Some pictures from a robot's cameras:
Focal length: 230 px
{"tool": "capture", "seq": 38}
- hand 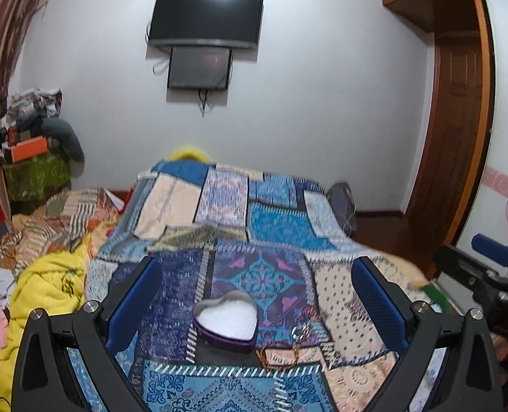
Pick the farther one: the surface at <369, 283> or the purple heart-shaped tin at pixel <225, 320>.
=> The purple heart-shaped tin at pixel <225, 320>.
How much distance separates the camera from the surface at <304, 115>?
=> 1.532 meters.
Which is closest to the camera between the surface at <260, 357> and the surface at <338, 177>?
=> The surface at <260, 357>.
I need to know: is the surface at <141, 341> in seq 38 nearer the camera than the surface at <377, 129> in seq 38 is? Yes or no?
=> Yes.
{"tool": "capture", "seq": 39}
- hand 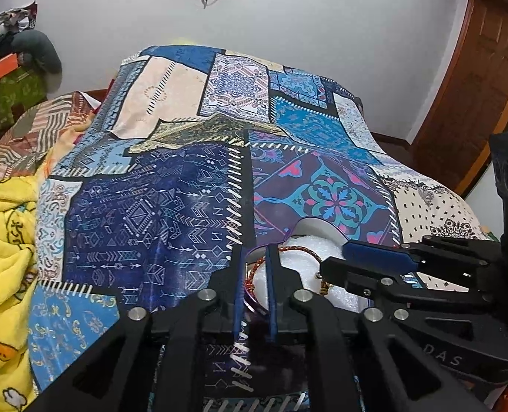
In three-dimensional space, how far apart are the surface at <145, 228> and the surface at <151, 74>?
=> 0.441 meters.
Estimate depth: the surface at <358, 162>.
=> 0.328 meters.
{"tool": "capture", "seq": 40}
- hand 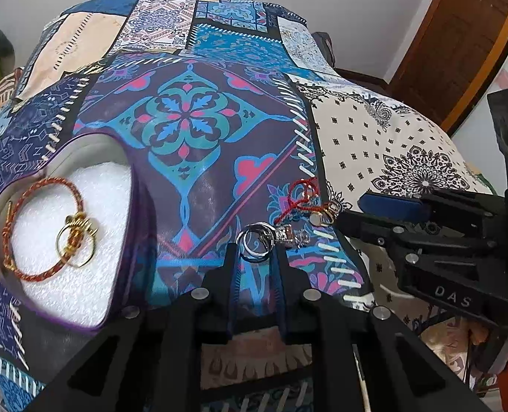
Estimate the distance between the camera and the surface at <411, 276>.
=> 0.084 meters.
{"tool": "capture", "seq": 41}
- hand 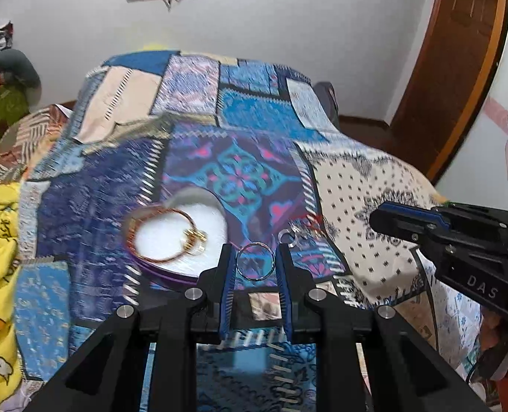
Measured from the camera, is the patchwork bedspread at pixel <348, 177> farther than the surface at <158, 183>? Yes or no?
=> Yes.
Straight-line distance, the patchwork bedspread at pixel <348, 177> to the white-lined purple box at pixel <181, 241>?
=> 0.262 meters.
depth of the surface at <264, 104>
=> 0.609 meters.
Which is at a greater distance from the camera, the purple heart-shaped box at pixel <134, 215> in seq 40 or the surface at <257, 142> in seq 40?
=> The surface at <257, 142> in seq 40.
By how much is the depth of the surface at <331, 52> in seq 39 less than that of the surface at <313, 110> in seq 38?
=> 0.328 meters.
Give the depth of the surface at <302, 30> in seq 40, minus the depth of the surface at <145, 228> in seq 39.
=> 0.326 meters.
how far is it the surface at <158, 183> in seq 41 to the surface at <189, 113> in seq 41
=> 0.305 meters.
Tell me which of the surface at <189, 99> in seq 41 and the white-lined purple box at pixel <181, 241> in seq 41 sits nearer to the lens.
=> The white-lined purple box at pixel <181, 241> in seq 41.
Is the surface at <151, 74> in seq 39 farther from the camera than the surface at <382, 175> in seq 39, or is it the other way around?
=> The surface at <151, 74> in seq 39.
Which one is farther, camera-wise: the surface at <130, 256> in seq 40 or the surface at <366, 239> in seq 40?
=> The surface at <366, 239> in seq 40.
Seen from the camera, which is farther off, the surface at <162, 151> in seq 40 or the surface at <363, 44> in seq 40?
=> The surface at <363, 44> in seq 40.
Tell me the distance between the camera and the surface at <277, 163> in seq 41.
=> 0.304 meters.
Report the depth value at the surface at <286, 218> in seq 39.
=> 0.222 meters.
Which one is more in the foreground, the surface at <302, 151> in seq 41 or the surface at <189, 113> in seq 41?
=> The surface at <302, 151> in seq 41.
